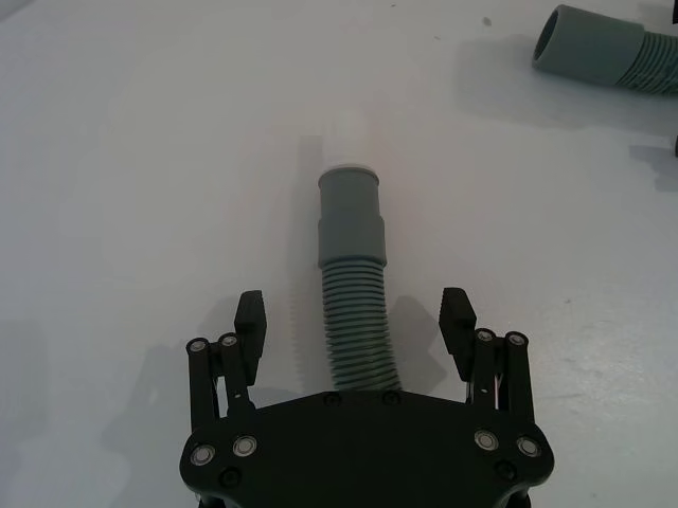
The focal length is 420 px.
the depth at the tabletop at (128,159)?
~7.1 inches

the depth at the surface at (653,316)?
~7.3 inches

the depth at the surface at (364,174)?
~6.2 inches

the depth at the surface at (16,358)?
~5.9 inches

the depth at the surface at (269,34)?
~8.2 inches

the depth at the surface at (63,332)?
~6.0 inches

